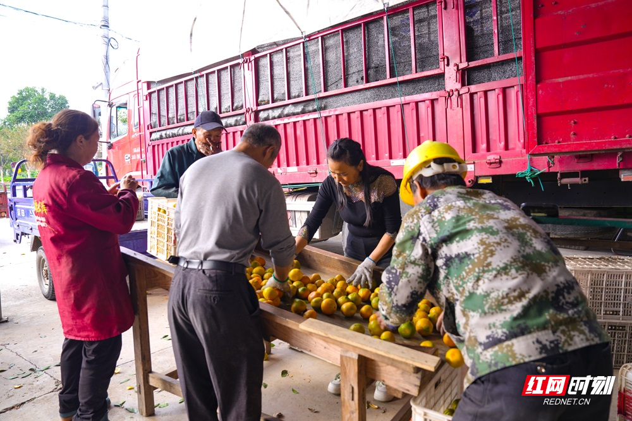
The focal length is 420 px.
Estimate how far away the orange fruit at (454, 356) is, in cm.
187.0
